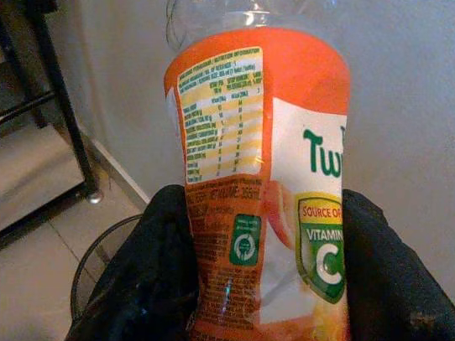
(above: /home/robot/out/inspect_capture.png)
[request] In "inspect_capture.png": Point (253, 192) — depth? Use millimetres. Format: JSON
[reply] {"result_mm": 71}
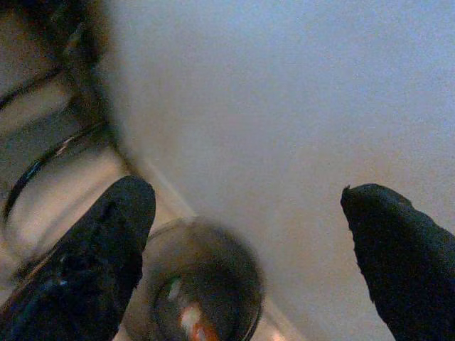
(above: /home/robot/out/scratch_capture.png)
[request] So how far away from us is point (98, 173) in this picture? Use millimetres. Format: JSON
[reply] {"result_mm": 861}
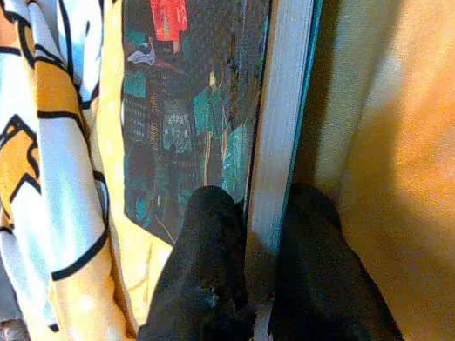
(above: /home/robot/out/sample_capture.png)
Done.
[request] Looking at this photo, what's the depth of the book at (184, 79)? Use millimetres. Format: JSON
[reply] {"result_mm": 139}
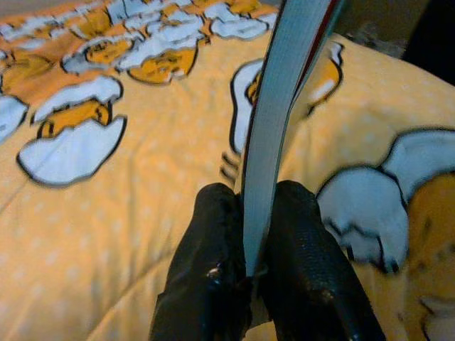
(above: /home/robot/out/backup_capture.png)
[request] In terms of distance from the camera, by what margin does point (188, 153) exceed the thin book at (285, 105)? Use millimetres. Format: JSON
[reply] {"result_mm": 241}
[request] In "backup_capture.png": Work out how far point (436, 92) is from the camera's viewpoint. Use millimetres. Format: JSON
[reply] {"result_mm": 334}
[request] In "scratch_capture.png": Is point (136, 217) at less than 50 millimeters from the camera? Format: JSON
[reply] {"result": false}
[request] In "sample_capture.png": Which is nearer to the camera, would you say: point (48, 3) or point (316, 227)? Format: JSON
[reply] {"result": "point (316, 227)"}
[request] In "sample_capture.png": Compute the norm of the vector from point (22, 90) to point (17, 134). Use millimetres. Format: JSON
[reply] {"result_mm": 38}
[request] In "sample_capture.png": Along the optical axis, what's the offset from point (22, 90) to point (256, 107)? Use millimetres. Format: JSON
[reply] {"result_mm": -220}
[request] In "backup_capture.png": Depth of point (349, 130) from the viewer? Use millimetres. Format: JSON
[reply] {"result_mm": 303}
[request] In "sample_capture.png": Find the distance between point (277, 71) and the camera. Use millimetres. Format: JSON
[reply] {"result_mm": 69}
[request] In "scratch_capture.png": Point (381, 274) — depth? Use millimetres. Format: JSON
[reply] {"result_mm": 81}
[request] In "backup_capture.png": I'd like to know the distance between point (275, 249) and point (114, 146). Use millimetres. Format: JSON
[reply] {"result_mm": 307}
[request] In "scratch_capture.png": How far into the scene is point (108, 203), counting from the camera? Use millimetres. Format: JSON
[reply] {"result_mm": 76}
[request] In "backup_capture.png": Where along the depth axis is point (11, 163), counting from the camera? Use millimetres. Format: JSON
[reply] {"result_mm": 342}
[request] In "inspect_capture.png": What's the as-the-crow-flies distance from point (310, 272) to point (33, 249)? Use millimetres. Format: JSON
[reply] {"result_mm": 900}
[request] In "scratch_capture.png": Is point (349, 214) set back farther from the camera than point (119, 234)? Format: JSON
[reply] {"result": true}
